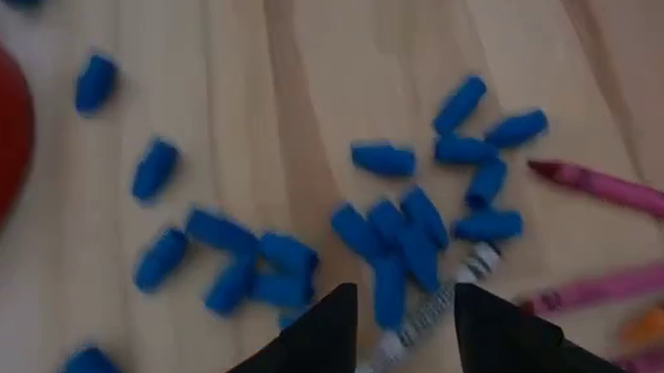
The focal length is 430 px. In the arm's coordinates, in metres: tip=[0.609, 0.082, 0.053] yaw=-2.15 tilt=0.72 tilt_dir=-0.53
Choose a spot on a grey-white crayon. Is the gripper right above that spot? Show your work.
Grey-white crayon: at (419, 329)
Spot straight below the gripper: (410, 327)
Gap right in the image ≈ 0.003 m
Gap up in the image ≈ -0.001 m
Image right, in the arm's axes = (cos(yaw), sin(yaw)) = (cos(-2.15), sin(-2.15)) = (-0.547, -0.837)
Image up, in the arm's axes = (-sin(yaw), cos(yaw)) = (0.837, -0.547)
Move = gap right · image right + gap up · image up = 0.003 · (-0.547, -0.837) + (-0.001) · (0.837, -0.547) = (-0.002, -0.002) m
Goal = tip + move = (0.609, 0.082) + (-0.002, -0.002) = (0.607, 0.080) m
Distance to move = √((-0.002)² + (-0.002)²) = 0.003 m
Lined up (within 0.02 m)? 0.003 < 0.02, so yes
